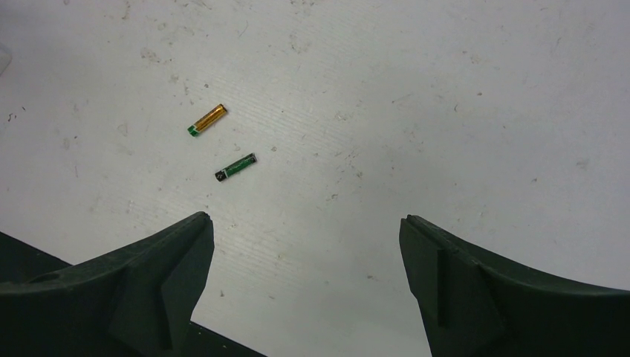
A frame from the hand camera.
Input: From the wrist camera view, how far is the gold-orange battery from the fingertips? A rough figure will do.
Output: 8 in
